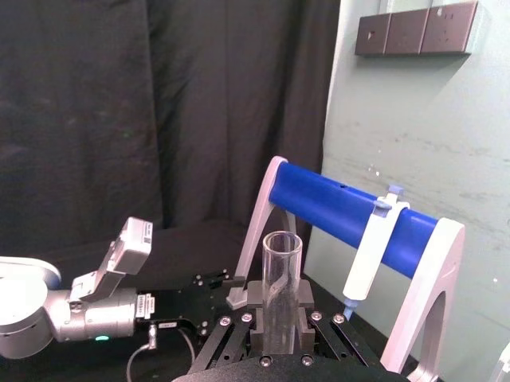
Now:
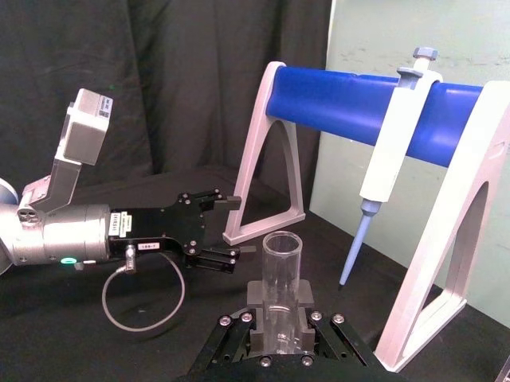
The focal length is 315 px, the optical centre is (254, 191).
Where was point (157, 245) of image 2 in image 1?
[174, 324]
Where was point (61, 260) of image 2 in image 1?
[96, 338]
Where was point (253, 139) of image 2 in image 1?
[257, 220]
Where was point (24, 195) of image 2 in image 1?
[74, 287]
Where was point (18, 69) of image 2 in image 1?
[56, 143]
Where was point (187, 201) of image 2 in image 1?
[200, 282]
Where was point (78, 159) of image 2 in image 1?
[124, 271]
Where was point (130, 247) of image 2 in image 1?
[152, 326]
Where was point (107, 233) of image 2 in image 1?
[135, 315]
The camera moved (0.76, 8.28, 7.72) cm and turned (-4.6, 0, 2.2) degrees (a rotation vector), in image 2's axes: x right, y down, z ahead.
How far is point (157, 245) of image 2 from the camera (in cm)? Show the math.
Match in image 1: (174, 324)
Lens distortion: small
Without the rotation = (174, 324) rotated by (4.6, 0, -2.2) degrees = (181, 298)
Disparity in y = 298 - 245 = 53 px
Pixels from centre = 298 - 191 = 107 px
Depth = (focal length × move down - pixels from centre × move ahead) / disparity = (315 × 8.28 - 107 × 7.72) / 53 = (2608.2 - 826.04) / 53 = 1782.16 / 53 = 33.6 cm
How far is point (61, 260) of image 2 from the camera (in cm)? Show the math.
Match in image 1: (96, 338)
Lens distortion: small
Without the rotation = (96, 338) rotated by (4.6, 0, -2.2) degrees = (106, 314)
Disparity in y = 314 - 260 = 54 px
Pixels from centre = 314 - 191 = 123 px
Depth = (focal length × move down - pixels from centre × move ahead) / disparity = (315 × 8.28 - 123 × 7.72) / 54 = (2608.2 - 949.56) / 54 = 1658.64 / 54 = 30.7 cm
